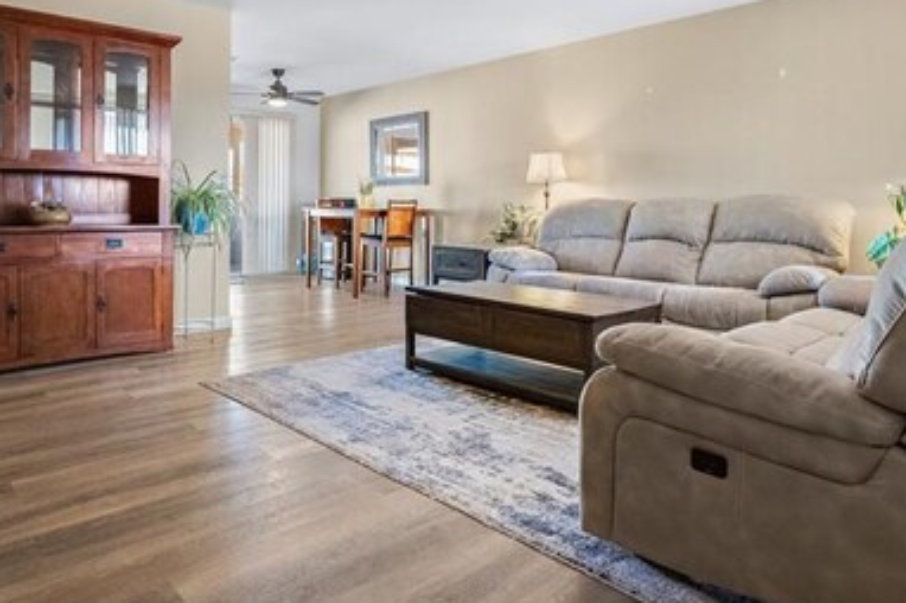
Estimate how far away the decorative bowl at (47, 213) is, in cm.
389.5
